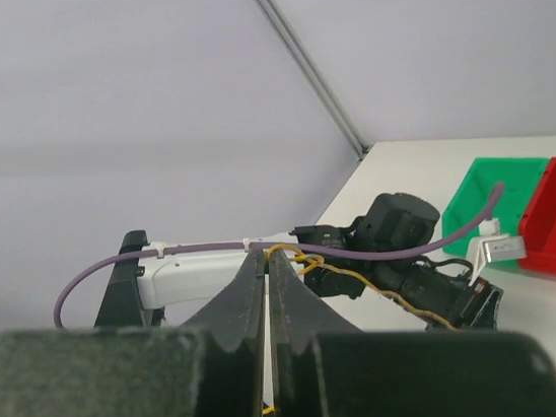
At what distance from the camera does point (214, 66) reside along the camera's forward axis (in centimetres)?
88.5

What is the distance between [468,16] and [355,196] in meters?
0.46

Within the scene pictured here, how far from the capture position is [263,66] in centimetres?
95.7

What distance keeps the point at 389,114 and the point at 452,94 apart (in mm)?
185

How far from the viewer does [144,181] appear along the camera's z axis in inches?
32.59

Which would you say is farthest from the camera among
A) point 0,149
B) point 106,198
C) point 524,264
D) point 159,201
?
point 159,201

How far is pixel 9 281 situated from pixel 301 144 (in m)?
0.72

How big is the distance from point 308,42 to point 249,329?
1.00 metres

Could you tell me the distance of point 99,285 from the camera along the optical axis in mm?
792

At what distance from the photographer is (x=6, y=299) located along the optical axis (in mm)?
710

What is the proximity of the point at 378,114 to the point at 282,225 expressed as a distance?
1.250ft

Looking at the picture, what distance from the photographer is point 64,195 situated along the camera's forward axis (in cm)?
74.4

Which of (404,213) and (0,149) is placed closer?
(404,213)

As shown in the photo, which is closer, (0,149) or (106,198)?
(0,149)

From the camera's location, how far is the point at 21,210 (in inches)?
27.81

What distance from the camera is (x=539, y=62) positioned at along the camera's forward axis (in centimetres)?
67.4

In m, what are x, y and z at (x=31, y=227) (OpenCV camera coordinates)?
(-0.457, 0.036, 0.719)

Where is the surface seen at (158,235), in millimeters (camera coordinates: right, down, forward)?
(-260, 60, 858)

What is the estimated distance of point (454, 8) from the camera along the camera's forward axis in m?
0.69

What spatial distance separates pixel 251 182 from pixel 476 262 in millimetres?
618

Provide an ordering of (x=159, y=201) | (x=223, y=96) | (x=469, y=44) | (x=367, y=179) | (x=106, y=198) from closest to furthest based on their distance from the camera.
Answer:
(x=469, y=44)
(x=106, y=198)
(x=159, y=201)
(x=223, y=96)
(x=367, y=179)

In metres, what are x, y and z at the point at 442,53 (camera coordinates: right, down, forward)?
(0.320, -0.302, 0.771)
